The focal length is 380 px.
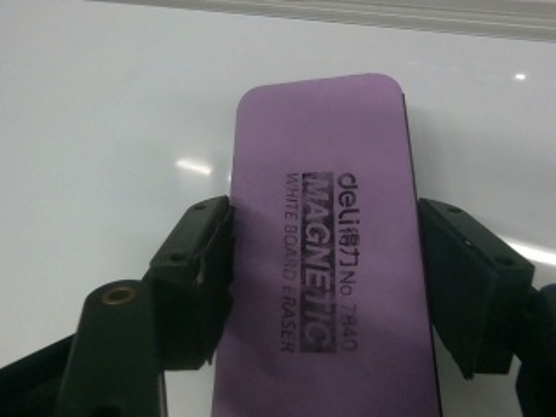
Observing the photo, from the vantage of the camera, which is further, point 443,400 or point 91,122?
point 91,122

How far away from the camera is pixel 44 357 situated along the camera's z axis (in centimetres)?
6.2

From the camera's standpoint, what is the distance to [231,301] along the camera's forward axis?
8.6cm

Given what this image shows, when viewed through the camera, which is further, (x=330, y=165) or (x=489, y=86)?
(x=489, y=86)

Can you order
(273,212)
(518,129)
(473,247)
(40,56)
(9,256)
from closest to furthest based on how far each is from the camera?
(473,247)
(273,212)
(518,129)
(9,256)
(40,56)

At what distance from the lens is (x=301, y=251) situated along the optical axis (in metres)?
0.086

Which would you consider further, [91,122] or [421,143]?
[91,122]

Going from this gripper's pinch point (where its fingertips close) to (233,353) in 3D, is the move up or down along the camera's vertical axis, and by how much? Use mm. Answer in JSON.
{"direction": "down", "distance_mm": 25}

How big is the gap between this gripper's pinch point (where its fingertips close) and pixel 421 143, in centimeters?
5.3

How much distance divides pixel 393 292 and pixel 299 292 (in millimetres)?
20

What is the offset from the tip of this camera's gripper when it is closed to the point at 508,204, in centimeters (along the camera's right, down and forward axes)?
(6.2, -0.8, 0.6)

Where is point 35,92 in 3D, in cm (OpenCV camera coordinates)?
(-11.5, -5.5, 18.0)

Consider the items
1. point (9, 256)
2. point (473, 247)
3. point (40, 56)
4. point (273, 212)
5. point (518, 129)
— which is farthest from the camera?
point (40, 56)

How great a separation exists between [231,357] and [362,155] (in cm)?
5.5

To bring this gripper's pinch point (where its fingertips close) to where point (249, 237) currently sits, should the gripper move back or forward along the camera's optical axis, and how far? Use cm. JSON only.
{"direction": "back", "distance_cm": 2.2}

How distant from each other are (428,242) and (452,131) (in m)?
0.065

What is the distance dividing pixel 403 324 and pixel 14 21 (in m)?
0.244

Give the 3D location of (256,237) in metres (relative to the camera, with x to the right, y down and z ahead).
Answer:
(-0.005, 0.007, 0.090)

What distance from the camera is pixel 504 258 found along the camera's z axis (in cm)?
6.6

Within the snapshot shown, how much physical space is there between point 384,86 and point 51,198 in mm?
137

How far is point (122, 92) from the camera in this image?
169 millimetres

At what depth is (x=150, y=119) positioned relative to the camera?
6.30 inches

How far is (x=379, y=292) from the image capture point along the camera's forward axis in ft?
0.263

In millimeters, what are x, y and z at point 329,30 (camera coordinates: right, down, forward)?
(22, -75, 158)

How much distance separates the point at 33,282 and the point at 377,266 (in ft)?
0.424

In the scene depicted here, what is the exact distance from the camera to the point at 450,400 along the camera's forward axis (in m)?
0.101

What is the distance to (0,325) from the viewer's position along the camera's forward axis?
0.455ft
